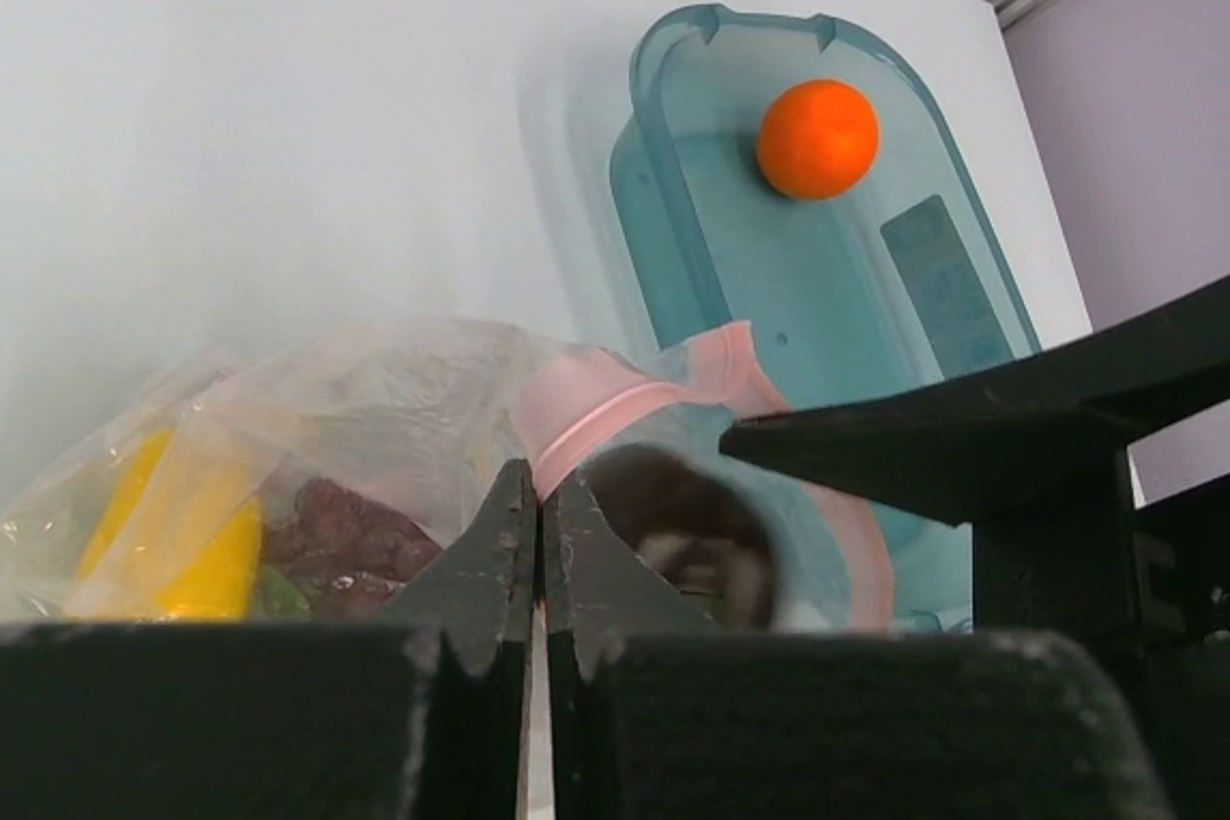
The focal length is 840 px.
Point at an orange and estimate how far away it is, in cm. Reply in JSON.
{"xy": [816, 138], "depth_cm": 53.3}
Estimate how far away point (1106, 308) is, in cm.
75.0
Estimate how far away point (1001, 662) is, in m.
0.03
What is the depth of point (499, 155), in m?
0.48
